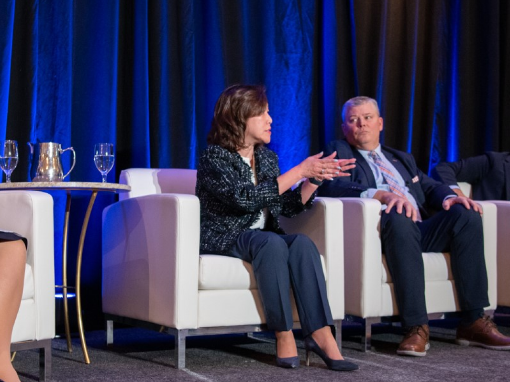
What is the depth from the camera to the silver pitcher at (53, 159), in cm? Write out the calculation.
Opposite edges: (37, 161), (76, 161)
True size across the view ≈ 14.5 cm
Size in the image = 76 - 37 = 39 px
Focal length ≈ 830 px
Depth = focal length × true size / size in the image = 830 × 14.5 / 39 = 308.6 cm
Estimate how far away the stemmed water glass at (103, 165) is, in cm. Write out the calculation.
Opposite edges: (104, 142), (104, 182)
True size across the view ≈ 15.1 cm
Size in the image = 182 - 142 = 40 px
Depth = focal length × true size / size in the image = 830 × 15.1 / 40 = 313.3 cm
